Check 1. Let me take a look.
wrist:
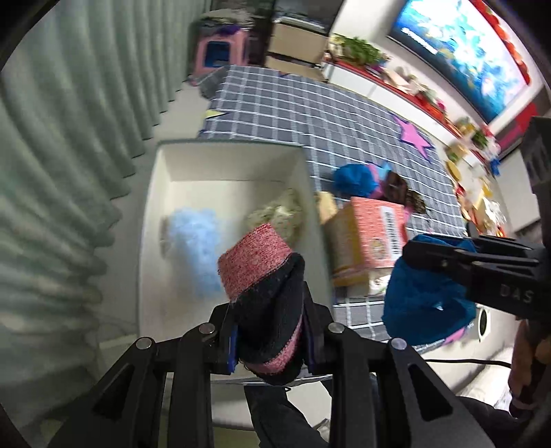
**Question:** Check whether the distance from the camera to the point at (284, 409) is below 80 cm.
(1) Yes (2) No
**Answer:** (1)

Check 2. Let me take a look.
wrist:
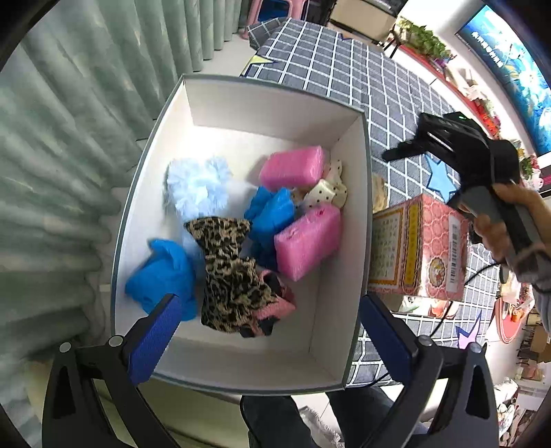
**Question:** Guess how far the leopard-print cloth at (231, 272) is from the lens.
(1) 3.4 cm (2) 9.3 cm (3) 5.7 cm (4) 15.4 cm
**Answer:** (4)

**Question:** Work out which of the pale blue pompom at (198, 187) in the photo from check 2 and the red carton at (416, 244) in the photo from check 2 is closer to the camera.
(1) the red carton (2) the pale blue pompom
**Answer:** (1)

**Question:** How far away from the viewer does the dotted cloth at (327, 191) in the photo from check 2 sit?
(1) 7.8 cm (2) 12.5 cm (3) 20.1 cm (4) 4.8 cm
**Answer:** (3)

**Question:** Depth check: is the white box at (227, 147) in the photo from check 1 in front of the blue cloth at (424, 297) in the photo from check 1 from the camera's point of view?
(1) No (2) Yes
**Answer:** (1)

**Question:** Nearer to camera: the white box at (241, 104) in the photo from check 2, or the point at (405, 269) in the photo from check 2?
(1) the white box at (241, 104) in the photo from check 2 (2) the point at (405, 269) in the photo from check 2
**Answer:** (2)

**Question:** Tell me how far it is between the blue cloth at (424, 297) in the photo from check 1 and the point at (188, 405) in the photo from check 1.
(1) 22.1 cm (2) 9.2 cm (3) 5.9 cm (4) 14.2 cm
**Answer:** (4)

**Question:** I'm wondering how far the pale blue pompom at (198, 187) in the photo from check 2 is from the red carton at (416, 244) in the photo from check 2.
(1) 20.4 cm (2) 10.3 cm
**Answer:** (1)

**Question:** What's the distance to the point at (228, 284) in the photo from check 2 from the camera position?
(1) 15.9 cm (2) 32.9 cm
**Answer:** (1)

